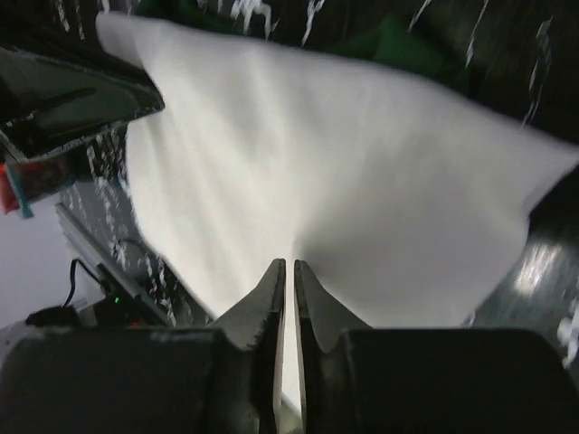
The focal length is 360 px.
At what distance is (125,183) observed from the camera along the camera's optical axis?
1.352 ft

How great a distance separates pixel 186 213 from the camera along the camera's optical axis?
232mm

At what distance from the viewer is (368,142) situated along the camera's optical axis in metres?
0.13

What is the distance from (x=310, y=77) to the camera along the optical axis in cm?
14.5

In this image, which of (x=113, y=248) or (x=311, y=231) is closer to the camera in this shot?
(x=311, y=231)

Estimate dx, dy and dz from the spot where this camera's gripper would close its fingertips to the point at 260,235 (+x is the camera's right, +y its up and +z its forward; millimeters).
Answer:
(-15, 12, 35)

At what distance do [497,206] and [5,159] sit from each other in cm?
23.8

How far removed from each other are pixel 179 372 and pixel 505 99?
0.14 metres

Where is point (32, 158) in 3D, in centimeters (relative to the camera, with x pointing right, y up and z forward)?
(-14.5, 3.5, 19.4)

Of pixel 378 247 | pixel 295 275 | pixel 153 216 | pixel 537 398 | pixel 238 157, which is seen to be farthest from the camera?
pixel 153 216

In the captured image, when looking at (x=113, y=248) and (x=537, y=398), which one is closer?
(x=537, y=398)

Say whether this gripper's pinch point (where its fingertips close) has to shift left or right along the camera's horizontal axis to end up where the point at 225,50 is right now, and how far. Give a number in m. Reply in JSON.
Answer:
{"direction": "left", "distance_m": 0.031}

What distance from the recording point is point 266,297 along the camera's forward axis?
0.330 feet

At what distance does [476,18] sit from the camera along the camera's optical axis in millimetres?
123

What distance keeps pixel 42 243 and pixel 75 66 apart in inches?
29.23

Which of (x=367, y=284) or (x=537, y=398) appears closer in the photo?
(x=537, y=398)

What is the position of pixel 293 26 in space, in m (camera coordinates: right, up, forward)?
(0.000, 0.097, 0.176)

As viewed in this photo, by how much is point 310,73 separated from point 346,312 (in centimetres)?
10.0

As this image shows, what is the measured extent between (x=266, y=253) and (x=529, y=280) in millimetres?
118

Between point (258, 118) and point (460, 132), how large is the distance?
8.7 cm

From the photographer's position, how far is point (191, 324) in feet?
1.42

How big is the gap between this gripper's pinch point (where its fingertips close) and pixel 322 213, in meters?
0.03

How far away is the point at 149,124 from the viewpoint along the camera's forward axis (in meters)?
0.23

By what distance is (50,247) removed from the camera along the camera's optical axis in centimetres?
78.0

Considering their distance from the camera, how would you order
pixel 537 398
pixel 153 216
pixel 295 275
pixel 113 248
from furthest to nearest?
pixel 113 248, pixel 153 216, pixel 295 275, pixel 537 398

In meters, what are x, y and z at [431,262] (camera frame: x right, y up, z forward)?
(0.054, -0.016, 0.139)

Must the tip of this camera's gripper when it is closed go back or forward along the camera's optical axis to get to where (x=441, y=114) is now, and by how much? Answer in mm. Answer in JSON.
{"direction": "back", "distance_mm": 28}
